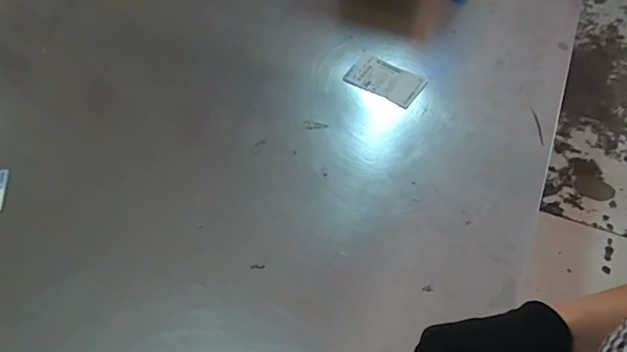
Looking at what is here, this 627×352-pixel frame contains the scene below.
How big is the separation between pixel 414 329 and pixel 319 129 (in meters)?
0.36

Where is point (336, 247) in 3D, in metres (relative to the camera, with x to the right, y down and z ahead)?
(0.034, 0.104, 0.663)

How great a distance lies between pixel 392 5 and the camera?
122.5 cm

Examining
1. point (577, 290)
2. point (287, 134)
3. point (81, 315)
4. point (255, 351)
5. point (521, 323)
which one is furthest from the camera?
point (577, 290)

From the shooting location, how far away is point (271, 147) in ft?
2.51

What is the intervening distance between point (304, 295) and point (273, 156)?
239 mm

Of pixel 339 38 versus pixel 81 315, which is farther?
pixel 339 38

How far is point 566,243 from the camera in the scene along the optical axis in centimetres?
142.7

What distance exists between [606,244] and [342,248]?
45.76 inches

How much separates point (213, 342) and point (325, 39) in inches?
23.53

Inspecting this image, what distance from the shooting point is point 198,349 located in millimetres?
587

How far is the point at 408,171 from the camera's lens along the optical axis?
28.35 inches

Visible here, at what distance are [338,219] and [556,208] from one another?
3.696 ft

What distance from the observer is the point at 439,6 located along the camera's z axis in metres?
1.09

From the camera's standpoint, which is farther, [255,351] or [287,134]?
[287,134]

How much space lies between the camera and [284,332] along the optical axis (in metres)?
0.59

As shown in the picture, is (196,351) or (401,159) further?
(401,159)

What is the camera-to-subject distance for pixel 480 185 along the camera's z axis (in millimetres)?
696

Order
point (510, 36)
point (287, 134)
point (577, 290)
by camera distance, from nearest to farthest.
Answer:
point (287, 134) → point (510, 36) → point (577, 290)

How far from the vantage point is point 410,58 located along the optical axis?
2.781ft

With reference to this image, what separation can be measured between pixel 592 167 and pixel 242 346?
1454 millimetres

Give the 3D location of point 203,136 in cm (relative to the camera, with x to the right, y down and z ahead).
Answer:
(-17.9, -6.4, 78.6)

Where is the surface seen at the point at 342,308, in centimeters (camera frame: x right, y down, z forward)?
(3.8, 17.5, 60.2)
